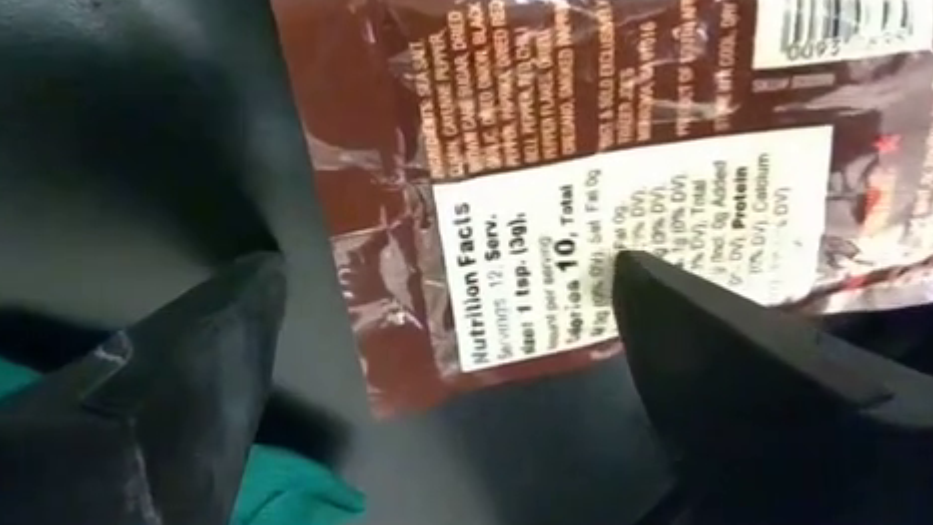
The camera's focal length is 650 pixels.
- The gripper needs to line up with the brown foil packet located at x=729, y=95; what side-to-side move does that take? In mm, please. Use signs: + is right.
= +41
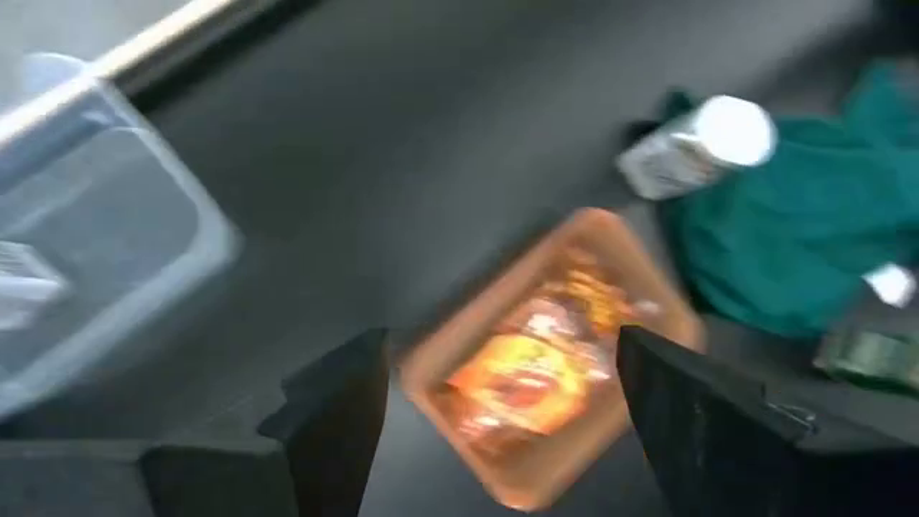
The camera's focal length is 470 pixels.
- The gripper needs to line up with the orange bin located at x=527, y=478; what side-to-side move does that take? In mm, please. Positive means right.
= +34
